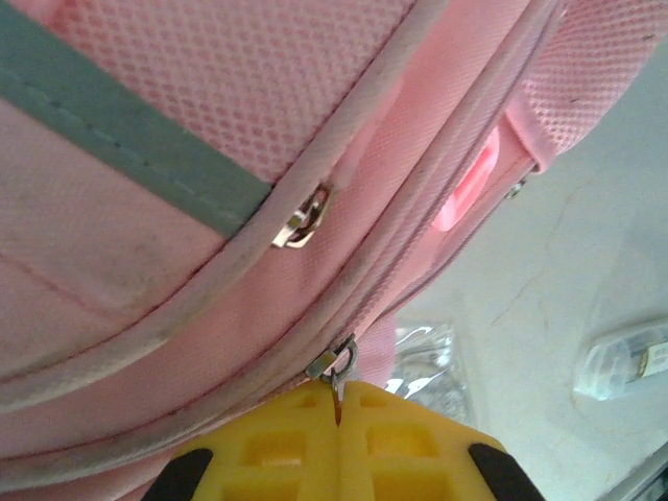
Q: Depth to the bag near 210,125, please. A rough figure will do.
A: 6 centimeters.
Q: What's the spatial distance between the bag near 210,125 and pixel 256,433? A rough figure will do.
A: 5 centimeters.
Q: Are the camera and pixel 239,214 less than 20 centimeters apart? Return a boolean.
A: True
